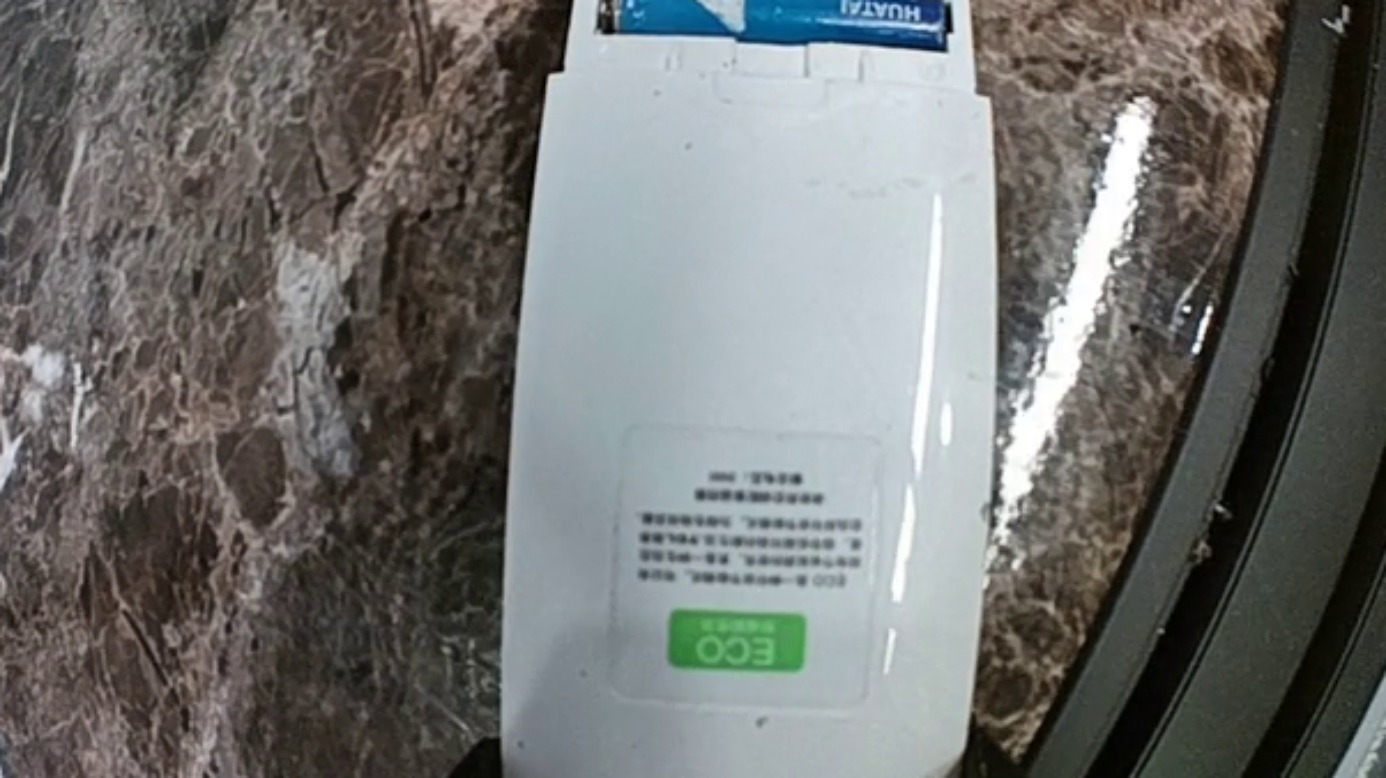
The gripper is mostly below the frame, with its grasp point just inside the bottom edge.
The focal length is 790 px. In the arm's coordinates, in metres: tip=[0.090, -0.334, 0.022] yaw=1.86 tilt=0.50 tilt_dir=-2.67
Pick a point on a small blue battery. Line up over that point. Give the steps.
Small blue battery: pixel (765, 12)
Where the gripper would land: (731, 773)
Offset right in the image ~ 0.007 m
Offset up in the image ~ 0.095 m
Image right, in the arm's axes = (cos(yaw), sin(yaw)) = (cos(1.86), sin(1.86)) = (-0.285, 0.958)
Image up, in the arm's axes = (-sin(yaw), cos(yaw)) = (-0.958, -0.285)
Move = offset right * image right + offset up * image up = 0.007 * (-0.285, 0.958) + 0.095 * (-0.958, -0.285) = (-0.093, -0.020) m
Target = tip + move = (0.090, -0.334) + (-0.093, -0.020) = (-0.003, -0.354) m
Distance to move = sqrt((-0.093)**2 + (-0.020)**2) = 0.095 m
Already lined up (within 0.02 m)? 0.095 >= 0.02, so no
